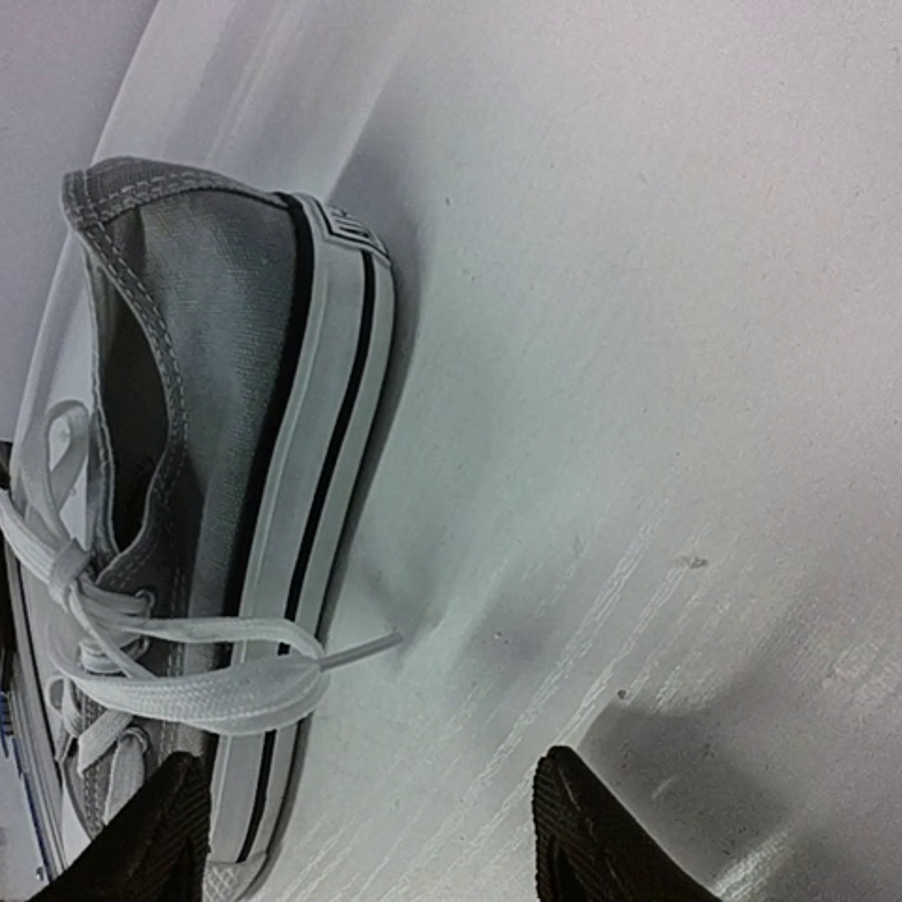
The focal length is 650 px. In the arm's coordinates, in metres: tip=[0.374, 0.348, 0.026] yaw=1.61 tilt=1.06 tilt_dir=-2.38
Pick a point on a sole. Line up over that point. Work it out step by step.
Sole: pixel (350, 320)
Spot straight below the gripper: (497, 748)
Gap right in the image: about -0.020 m
Gap up in the image: about 0.087 m
Image right, in the arm's axes = (cos(yaw), sin(yaw)) = (cos(1.61), sin(1.61)) = (-0.039, 0.999)
Image up, in the arm's axes = (-sin(yaw), cos(yaw)) = (-0.999, -0.039)
Move = gap right * image right + gap up * image up = -0.020 * (-0.039, 0.999) + 0.087 * (-0.999, -0.039) = (-0.086, -0.023) m
New position = tip + move = (0.374, 0.348) + (-0.086, -0.023) = (0.288, 0.325) m
Distance to move = sqrt((-0.086)^2 + (-0.023)^2) = 0.089 m
Lined up before the move (within 0.02 m)? 0.089 >= 0.02, so no
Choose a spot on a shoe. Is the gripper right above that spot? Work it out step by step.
Shoe: pixel (245, 299)
Spot straight below the gripper: (497, 748)
Gap right in the image: about -0.029 m
Gap up in the image: about 0.090 m
Image right, in the arm's axes = (cos(yaw), sin(yaw)) = (cos(1.61), sin(1.61)) = (-0.039, 0.999)
Image up, in the arm's axes = (-sin(yaw), cos(yaw)) = (-0.999, -0.039)
Move = gap right * image right + gap up * image up = -0.029 * (-0.039, 0.999) + 0.090 * (-0.999, -0.039) = (-0.089, -0.032) m
New position = tip + move = (0.374, 0.348) + (-0.089, -0.032) = (0.285, 0.316) m
Distance to move = sqrt((-0.089)^2 + (-0.032)^2) = 0.095 m
Lined up (within 0.02 m)? 0.095 >= 0.02, so no
